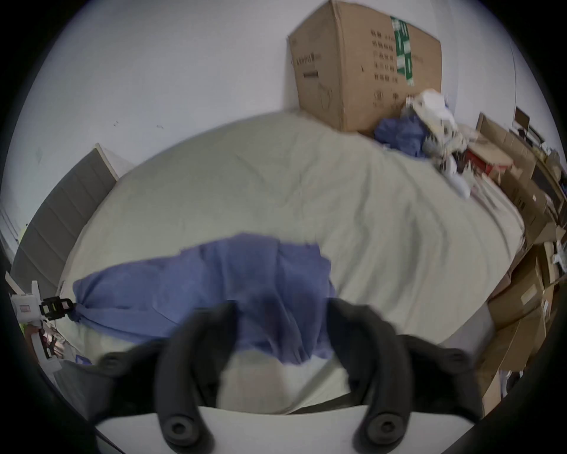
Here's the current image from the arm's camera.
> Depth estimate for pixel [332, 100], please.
It's 48.5 cm away.
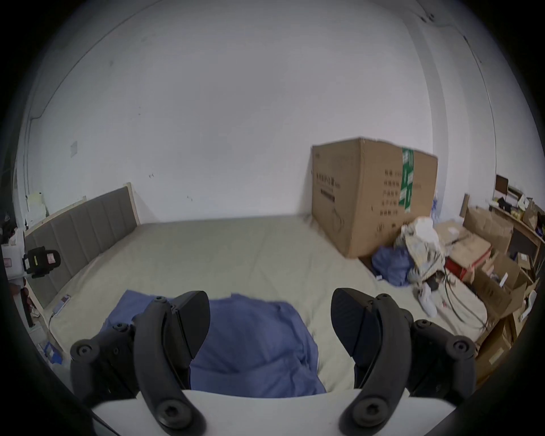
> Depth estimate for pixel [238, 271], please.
It's 60.6 cm away.
